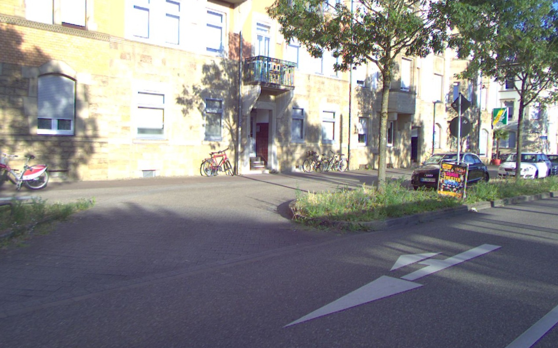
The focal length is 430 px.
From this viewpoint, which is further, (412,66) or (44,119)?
(412,66)

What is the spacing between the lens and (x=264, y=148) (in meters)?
21.5

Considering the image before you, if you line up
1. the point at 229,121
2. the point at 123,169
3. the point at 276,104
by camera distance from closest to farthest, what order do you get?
the point at 123,169, the point at 229,121, the point at 276,104

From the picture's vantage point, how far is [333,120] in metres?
25.1

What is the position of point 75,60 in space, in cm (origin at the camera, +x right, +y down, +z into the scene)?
(-687, -368, 1373)

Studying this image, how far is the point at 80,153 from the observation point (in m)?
14.0

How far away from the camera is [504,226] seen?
9056 mm

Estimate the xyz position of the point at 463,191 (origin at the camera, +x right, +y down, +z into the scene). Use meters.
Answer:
(4.91, 0.44, 12.32)

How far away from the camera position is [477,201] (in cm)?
1206

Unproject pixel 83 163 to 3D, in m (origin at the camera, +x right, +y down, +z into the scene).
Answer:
(-6.72, -0.32, 14.13)

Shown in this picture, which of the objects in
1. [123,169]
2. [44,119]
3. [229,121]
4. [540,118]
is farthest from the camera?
[540,118]

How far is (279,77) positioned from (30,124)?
1138 cm

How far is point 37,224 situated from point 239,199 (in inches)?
218

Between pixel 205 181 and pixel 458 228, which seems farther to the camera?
pixel 205 181

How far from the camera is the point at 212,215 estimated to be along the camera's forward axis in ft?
29.8

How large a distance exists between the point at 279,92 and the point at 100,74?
9129mm

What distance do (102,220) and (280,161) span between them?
46.7 feet

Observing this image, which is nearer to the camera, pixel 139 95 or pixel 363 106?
pixel 139 95

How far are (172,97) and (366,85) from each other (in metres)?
14.2

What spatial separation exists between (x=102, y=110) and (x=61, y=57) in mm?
2178

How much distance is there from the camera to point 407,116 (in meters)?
30.0

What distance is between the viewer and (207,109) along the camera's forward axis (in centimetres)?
1809

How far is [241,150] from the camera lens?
64.4ft
